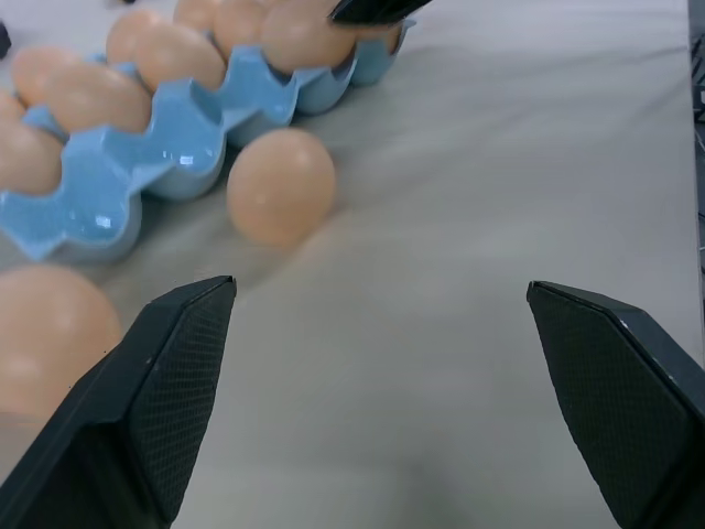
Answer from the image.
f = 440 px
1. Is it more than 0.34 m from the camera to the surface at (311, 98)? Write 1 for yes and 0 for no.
0
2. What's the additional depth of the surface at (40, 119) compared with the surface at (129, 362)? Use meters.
0.14 m
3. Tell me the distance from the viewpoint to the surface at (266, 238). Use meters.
0.17 m
